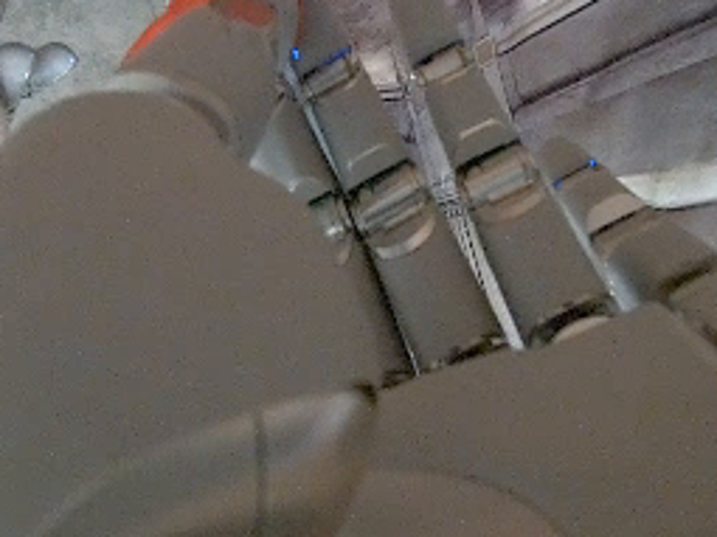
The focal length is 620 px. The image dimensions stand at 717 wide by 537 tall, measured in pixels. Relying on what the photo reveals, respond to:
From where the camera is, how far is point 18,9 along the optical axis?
715 millimetres

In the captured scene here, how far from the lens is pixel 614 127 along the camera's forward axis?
51.5cm

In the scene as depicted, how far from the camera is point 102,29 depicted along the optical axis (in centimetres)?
76.7

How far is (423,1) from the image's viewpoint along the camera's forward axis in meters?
0.136

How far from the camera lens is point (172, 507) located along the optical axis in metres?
0.045

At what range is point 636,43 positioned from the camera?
1.566ft

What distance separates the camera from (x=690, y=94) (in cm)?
44.9

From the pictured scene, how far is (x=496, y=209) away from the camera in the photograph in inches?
4.41

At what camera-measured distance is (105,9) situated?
0.768 m
